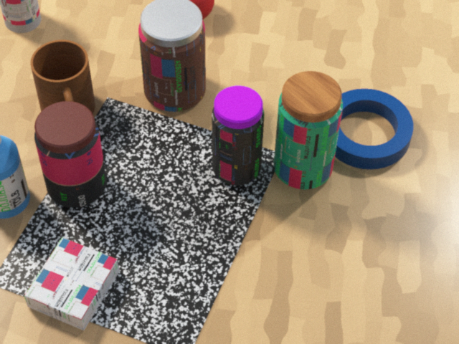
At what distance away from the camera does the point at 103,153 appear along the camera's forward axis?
4.056ft

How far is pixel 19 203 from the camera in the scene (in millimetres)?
1170

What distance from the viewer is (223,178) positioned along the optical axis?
1.20 meters

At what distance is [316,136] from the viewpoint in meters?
1.11

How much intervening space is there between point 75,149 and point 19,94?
0.24 m

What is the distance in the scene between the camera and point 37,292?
1.08 meters

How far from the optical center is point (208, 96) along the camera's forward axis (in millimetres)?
1297

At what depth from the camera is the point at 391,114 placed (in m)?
1.26

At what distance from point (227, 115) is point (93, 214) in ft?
0.70

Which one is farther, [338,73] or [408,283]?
[338,73]

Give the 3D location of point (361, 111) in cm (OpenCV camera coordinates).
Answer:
(17.5, -8.0, 128.4)

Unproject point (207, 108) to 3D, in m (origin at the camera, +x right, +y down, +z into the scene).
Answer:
(-0.029, -0.084, 1.285)

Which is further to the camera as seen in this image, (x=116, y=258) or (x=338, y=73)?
(x=338, y=73)

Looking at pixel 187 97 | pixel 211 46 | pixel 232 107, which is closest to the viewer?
pixel 232 107

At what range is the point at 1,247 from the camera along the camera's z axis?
1152 millimetres

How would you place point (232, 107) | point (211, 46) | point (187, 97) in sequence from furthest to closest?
point (211, 46), point (187, 97), point (232, 107)

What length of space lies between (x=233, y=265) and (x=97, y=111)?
11.64 inches

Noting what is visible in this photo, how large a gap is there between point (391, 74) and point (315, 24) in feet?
0.45

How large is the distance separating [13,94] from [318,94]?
435 mm

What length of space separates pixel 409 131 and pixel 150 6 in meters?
0.36

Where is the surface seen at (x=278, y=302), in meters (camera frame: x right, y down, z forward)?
(0.057, 0.150, 1.113)

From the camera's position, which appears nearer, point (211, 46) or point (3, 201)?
point (3, 201)

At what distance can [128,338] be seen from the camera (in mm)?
1084
